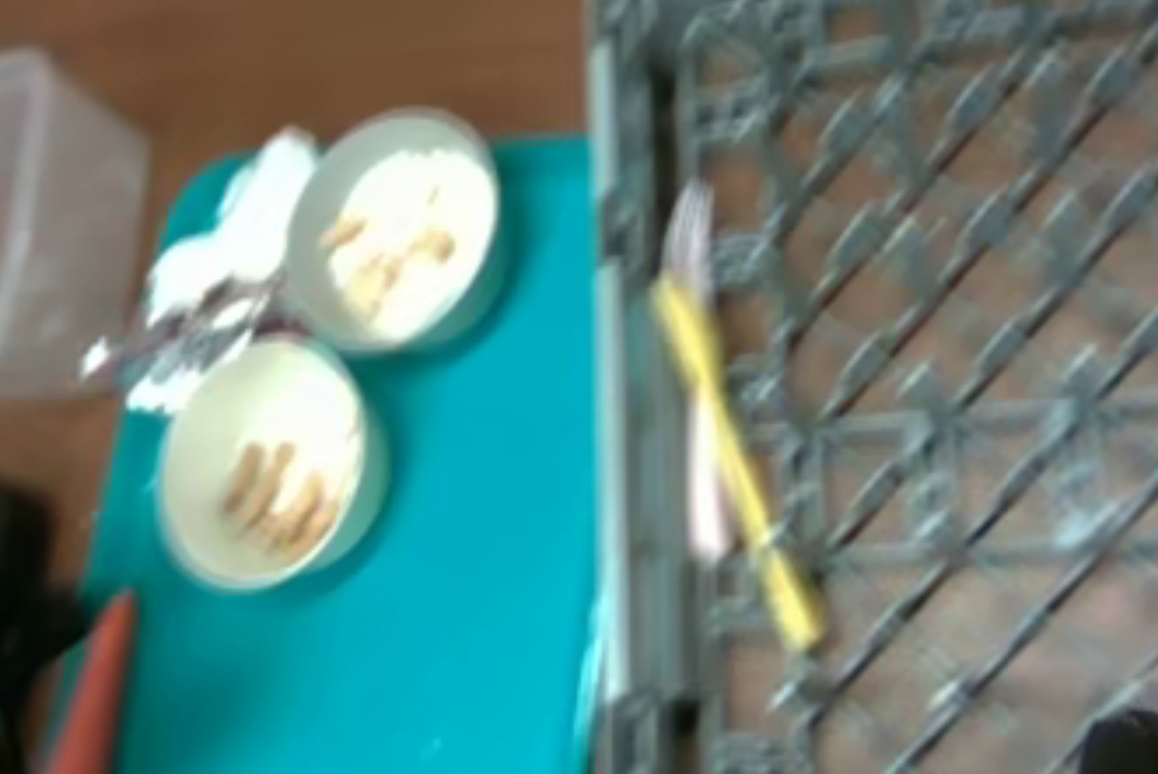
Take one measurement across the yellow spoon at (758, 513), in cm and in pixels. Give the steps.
Physical span ≈ 15.4 cm
Edges: (670, 279), (810, 649)
Span in pixels = √((810 - 670)² + (649 - 279)²) = 396 px
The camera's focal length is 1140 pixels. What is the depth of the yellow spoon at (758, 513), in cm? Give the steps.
Distance = focal length × physical span / span in pixels = 1140 × 15.4 / 396 = 44.3 cm
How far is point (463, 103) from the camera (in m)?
0.62
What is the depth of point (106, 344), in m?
0.62
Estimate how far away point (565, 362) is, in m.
0.55
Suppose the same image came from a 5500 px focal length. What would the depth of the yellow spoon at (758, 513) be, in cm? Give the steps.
Distance = focal length × physical span / span in pixels = 5500 × 15.4 / 396 = 213.9 cm
